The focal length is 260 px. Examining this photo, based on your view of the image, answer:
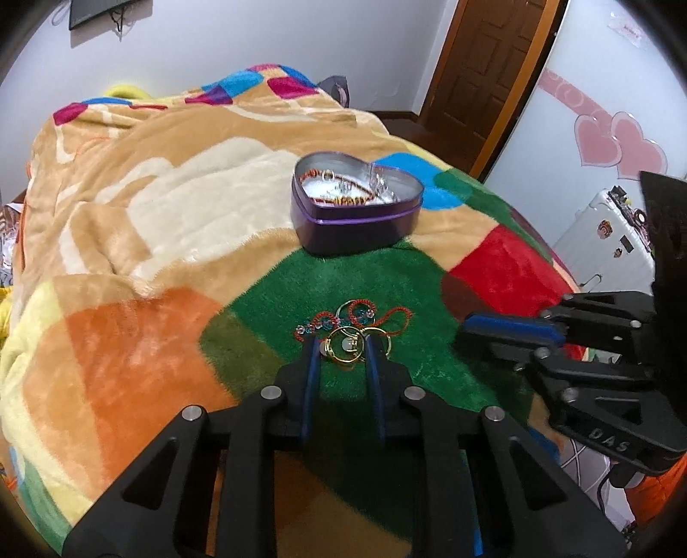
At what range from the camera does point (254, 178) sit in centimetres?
21.7

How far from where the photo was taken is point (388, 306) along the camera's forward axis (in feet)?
0.501

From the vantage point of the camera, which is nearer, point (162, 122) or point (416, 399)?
point (416, 399)

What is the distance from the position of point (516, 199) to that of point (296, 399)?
124.8 centimetres

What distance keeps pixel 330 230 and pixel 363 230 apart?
0.069 ft

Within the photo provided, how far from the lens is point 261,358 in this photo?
0.393ft

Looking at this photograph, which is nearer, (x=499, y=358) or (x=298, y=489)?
(x=298, y=489)

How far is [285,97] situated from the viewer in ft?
1.721

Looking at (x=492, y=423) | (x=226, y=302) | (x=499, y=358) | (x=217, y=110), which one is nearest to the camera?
(x=492, y=423)

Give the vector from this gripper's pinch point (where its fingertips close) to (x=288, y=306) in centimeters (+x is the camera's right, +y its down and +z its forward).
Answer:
(-3.0, -1.8, 1.3)

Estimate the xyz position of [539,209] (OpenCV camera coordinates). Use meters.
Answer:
(0.836, -0.288, 0.880)

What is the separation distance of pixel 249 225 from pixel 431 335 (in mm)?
141

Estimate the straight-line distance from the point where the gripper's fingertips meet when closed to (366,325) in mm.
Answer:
19

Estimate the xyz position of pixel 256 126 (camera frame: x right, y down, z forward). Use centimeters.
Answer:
(-10.1, -17.3, 25.7)

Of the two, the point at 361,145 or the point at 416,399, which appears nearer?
the point at 416,399

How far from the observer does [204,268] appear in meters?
0.145

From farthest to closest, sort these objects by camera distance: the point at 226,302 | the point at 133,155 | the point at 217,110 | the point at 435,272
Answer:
the point at 217,110
the point at 133,155
the point at 435,272
the point at 226,302

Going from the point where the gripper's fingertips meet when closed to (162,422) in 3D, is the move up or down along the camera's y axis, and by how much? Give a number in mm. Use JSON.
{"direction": "down", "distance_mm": 20}

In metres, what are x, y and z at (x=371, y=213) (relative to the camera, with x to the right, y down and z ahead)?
(0.016, -0.038, 0.156)

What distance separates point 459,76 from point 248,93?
166.8 cm

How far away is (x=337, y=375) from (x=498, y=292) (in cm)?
12.9

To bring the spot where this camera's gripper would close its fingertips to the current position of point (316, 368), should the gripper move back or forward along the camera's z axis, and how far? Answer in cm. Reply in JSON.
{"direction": "back", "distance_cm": 3.4}

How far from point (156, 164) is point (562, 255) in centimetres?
102.0

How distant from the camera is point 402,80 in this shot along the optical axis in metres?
1.555

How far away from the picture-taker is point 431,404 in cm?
7.1

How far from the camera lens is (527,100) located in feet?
2.280

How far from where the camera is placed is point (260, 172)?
223mm
